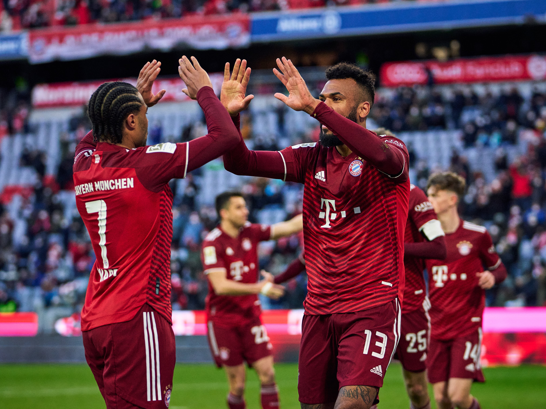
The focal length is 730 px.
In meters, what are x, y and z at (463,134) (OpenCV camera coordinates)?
(6.55, -2.41, 25.23)

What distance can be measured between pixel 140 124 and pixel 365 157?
4.48 ft

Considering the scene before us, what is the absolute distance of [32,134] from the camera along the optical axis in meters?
32.9

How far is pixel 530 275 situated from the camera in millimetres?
18429

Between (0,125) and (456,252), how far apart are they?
30.7 metres

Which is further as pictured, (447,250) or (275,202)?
(275,202)

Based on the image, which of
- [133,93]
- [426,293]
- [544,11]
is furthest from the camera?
[544,11]

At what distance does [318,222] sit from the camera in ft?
15.8

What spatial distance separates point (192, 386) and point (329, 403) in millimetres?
9927

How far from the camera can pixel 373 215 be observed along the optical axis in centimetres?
467

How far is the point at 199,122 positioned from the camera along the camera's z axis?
1188 inches

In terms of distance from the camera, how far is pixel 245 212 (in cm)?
912

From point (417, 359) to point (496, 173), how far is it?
57.3ft

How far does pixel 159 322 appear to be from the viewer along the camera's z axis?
423 cm

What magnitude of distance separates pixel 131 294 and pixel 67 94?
31.4 metres

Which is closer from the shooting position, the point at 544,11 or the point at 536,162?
the point at 536,162

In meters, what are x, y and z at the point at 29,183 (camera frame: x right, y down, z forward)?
(-10.07, -0.87, 29.93)

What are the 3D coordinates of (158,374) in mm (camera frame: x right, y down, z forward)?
(-654, 976, 4157)

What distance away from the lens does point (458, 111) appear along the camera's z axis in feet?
88.5

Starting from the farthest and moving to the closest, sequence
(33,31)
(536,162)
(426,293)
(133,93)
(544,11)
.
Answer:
1. (33,31)
2. (544,11)
3. (536,162)
4. (426,293)
5. (133,93)

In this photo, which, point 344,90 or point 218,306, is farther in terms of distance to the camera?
point 218,306

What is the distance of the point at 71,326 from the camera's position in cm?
1964

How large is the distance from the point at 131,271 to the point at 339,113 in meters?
1.69
